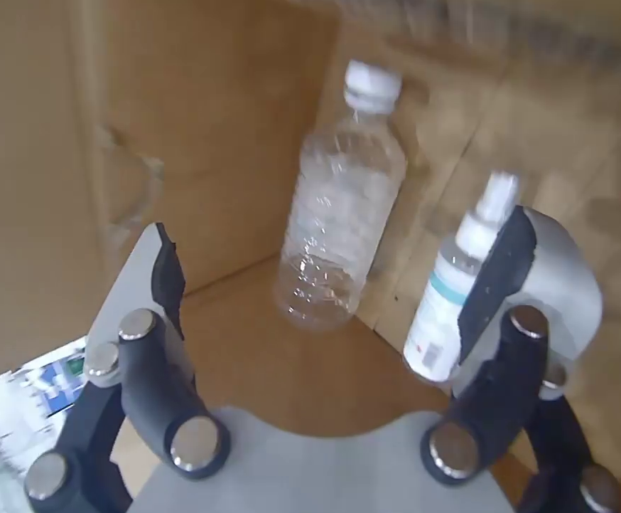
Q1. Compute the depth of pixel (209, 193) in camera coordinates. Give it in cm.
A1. Looks like 22.6 centimetres.

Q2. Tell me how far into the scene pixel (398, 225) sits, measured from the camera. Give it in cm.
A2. About 23.7 centimetres.

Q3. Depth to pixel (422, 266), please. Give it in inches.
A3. That's 9.2 inches.

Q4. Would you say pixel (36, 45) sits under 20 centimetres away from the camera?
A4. Yes

